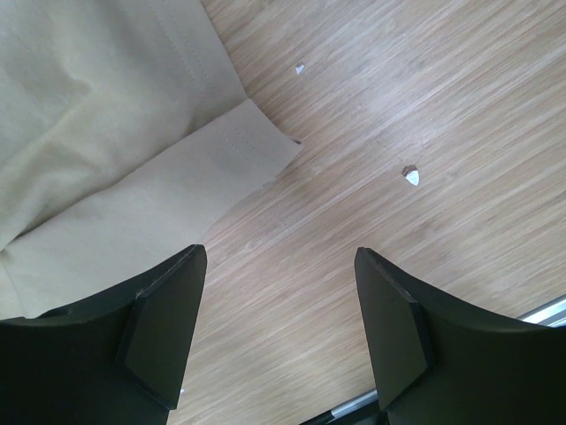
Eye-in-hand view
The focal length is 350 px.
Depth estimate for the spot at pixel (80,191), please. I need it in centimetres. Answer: 20.4 centimetres.
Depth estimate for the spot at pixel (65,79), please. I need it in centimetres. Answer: 17.7 centimetres.
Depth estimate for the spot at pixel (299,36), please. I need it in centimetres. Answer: 17.2 centimetres.
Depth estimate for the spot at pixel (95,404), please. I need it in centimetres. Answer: 7.0 centimetres.
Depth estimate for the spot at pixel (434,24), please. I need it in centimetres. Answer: 17.2 centimetres.
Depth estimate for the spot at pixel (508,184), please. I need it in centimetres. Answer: 21.1 centimetres.
